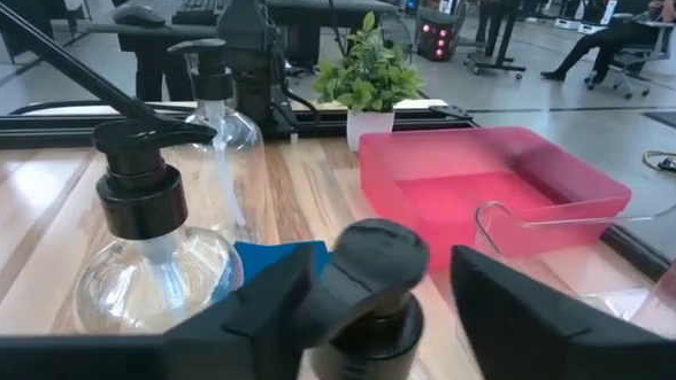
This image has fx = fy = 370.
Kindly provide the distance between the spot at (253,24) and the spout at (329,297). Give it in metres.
0.492
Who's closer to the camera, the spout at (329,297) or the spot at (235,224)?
spout at (329,297)
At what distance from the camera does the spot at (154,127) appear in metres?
0.143
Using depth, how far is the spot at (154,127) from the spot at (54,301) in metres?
0.249
